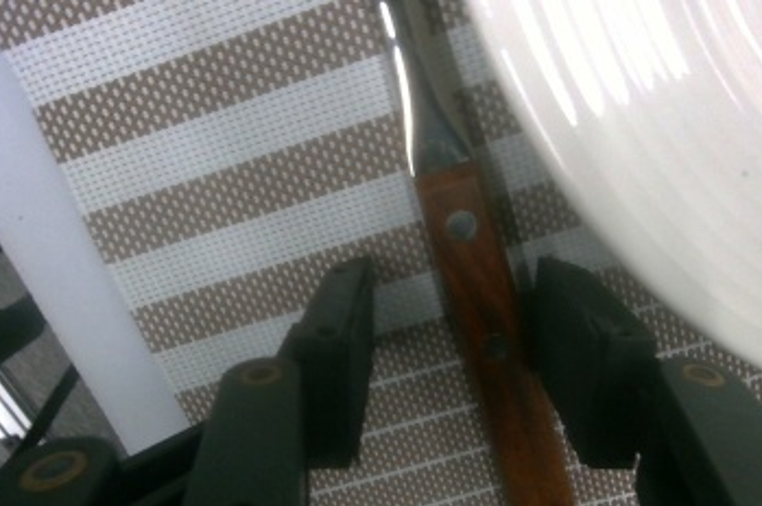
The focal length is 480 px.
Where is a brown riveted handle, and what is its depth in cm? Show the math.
Position in the image: (468, 254)
Opposite edges: (465, 358), (521, 341)
Size in pixels = √((521 - 465)² + (358 - 341)²) = 59 px
True size ≈ 1.1 cm
Distance from the camera = focal length × true size / size in pixels = 480 × 1.1 / 59 = 8.9 cm
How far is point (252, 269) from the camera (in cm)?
10.5
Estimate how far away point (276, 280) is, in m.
0.11
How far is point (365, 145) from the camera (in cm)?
9.7
